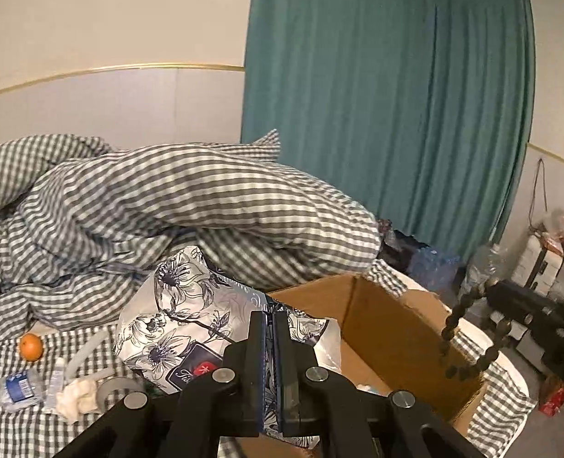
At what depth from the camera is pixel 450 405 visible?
11.45 inches

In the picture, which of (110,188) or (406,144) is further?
(406,144)

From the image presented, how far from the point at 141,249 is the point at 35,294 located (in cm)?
26.3

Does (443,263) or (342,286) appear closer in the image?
(342,286)

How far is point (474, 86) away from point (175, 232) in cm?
233.1

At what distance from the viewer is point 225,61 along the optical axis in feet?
3.89

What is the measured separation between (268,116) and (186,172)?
3.891 ft

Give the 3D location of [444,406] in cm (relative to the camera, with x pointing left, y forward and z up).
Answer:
(-24.2, 30.1, -25.0)

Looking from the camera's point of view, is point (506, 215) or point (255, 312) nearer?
point (255, 312)

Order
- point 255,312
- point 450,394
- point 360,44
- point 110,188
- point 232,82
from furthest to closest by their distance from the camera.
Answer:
1. point 360,44
2. point 232,82
3. point 110,188
4. point 450,394
5. point 255,312

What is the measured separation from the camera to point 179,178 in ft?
1.40

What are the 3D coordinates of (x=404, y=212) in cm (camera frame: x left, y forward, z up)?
(-112.5, 242.3, 16.5)

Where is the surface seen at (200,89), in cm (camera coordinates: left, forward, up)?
(37.5, 119.0, 66.7)

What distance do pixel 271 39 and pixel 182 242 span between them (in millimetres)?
1293

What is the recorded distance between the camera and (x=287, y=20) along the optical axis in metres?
1.26

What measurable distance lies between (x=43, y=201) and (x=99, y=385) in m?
0.35

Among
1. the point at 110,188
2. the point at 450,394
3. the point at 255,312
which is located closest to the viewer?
the point at 255,312

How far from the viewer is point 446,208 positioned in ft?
6.81

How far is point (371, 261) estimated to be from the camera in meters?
0.51

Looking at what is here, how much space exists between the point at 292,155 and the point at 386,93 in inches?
36.08

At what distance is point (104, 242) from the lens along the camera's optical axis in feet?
1.45

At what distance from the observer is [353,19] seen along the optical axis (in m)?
1.43

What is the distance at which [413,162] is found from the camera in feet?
7.23
